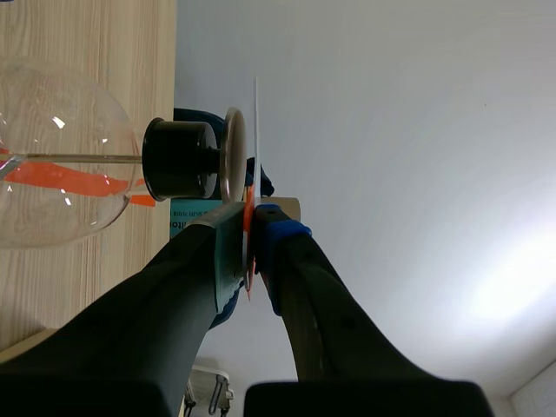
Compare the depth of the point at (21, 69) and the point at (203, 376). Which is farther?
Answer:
The point at (203, 376).
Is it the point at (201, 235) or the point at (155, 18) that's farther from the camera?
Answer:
The point at (155, 18).
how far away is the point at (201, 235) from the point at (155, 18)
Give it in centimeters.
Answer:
45.6 cm.
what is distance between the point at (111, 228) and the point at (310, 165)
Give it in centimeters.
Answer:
79.1 cm.
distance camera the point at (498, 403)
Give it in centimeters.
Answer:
219.6 cm.
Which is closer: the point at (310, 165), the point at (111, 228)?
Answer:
The point at (111, 228).
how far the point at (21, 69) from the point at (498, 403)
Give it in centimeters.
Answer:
288.3 cm.
